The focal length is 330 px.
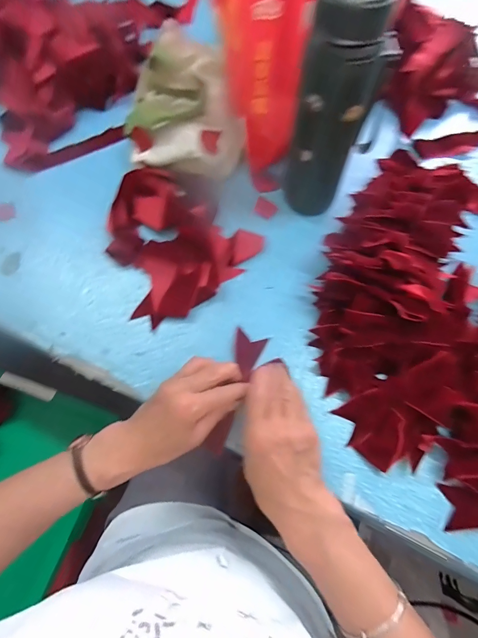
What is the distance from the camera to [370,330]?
36.4 cm

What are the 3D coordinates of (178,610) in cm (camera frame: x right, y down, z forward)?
(-4.1, 19.8, 22.2)

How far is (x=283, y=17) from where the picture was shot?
0.377 metres

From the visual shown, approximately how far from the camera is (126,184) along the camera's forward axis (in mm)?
459

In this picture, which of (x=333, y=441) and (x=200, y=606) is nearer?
(x=200, y=606)

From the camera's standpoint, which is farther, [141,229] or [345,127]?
[141,229]

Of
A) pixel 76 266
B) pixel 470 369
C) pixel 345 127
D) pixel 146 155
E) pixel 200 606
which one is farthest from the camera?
pixel 146 155

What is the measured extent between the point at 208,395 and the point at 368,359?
18.1 centimetres

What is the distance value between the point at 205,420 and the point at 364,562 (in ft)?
0.584

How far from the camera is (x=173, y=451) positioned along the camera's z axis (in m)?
0.320

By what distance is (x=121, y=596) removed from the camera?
22.0cm

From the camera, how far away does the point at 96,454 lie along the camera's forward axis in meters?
0.305

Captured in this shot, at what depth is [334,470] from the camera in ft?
1.104

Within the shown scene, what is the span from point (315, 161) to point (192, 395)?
33.2cm

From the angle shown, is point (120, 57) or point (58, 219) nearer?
point (58, 219)

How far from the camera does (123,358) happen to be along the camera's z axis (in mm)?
387

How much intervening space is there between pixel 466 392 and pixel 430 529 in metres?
0.136

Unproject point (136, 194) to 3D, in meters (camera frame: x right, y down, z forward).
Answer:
(-0.146, -0.178, 0.466)

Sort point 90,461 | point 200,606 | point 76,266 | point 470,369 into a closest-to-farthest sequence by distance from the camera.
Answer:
point 200,606 < point 90,461 < point 470,369 < point 76,266

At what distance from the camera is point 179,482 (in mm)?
463

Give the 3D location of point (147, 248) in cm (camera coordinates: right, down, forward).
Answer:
(-12.5, -9.6, 44.5)

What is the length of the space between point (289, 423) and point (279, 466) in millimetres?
39
